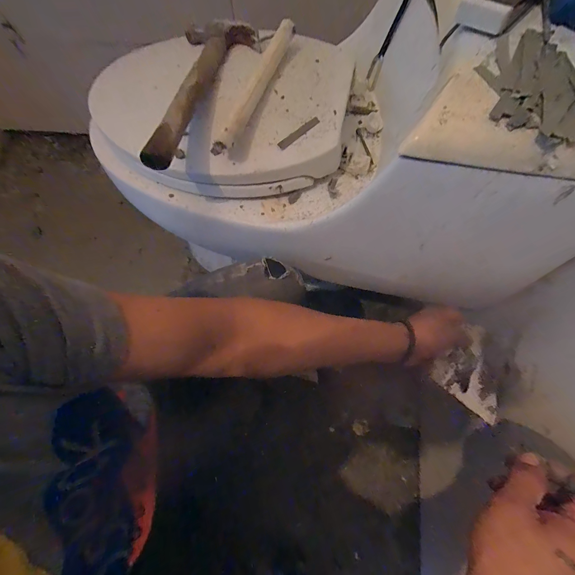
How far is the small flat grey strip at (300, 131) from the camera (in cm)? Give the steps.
Edge pixels: (279, 148), (318, 119)
Physical size across the view ≈ 6.8 cm
Size in pixels = √((318 - 279)² + (148 - 119)²) = 49 px
Focal length ≈ 280 px
Distance from the camera = focal length × physical size / size in pixels = 280 × 6.8 / 49 = 38.9 cm
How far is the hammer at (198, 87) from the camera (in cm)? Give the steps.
Edge pixels: (243, 22), (143, 164)
Physical size across the view ≈ 23.5 cm
Size in pixels = √((243 - 143)² + (164 - 22)²) = 174 px
Distance from the camera = focal length × physical size / size in pixels = 280 × 23.5 / 174 = 37.8 cm
